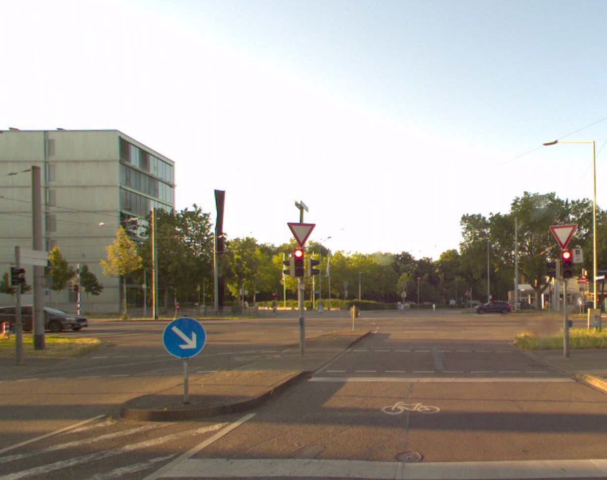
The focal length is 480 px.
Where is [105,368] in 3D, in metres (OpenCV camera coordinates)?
(-5.23, 3.57, 14.72)

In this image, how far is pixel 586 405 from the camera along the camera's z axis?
6.19 meters

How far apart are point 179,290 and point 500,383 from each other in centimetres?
6973

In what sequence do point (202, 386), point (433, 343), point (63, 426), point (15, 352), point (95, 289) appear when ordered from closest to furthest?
point (63, 426), point (202, 386), point (433, 343), point (15, 352), point (95, 289)

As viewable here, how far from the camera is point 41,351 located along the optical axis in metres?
19.0

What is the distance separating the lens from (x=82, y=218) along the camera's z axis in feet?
262

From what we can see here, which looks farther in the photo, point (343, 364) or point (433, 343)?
point (433, 343)

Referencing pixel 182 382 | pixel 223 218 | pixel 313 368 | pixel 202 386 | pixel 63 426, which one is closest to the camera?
pixel 63 426

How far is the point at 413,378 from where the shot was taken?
9629mm

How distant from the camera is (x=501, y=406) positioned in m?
6.52

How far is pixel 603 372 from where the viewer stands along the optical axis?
863cm

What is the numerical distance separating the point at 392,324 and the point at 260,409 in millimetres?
23810

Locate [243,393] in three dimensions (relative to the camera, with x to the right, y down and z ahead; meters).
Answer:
(-0.90, 2.45, 7.97)

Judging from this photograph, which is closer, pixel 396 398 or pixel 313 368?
pixel 396 398

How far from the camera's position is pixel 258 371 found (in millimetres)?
10507

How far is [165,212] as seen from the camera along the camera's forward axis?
84333 mm

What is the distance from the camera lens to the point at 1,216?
272ft

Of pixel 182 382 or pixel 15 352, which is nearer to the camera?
pixel 182 382

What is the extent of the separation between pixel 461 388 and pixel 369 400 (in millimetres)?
1977

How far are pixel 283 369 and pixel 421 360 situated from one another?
13.7 feet

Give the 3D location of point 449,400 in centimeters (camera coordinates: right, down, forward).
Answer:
(235, 256, 723)

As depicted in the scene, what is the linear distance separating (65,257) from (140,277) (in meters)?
17.5

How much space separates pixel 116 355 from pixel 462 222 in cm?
5765
